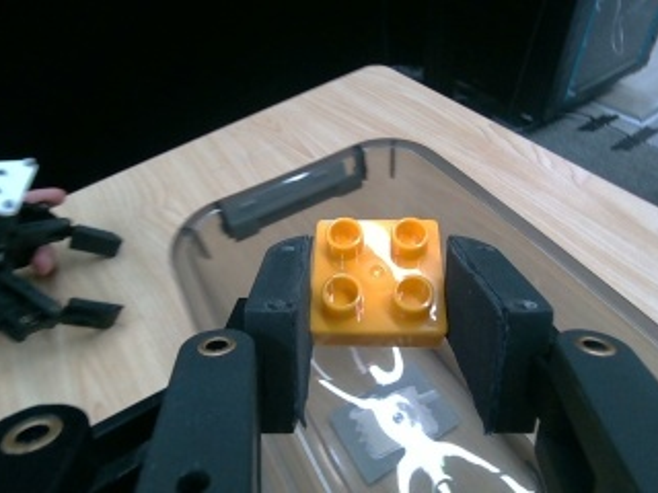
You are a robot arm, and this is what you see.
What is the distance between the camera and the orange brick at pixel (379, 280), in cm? The camera is separated from the orange brick at pixel (379, 280) by 10.8 centimetres.
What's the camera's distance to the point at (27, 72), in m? In this image, the depth of the point at (27, 72) is roughly 0.767 metres.
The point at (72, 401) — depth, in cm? Measured from the camera, the point at (72, 401) is 32.3 centimetres away.
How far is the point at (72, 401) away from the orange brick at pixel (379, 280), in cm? The distance from the point at (72, 401) to the orange brick at pixel (379, 280) is 30.8 centimetres.
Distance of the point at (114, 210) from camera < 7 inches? No.
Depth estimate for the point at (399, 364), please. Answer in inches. The point at (399, 364) has a depth from the camera of 12.4 inches.
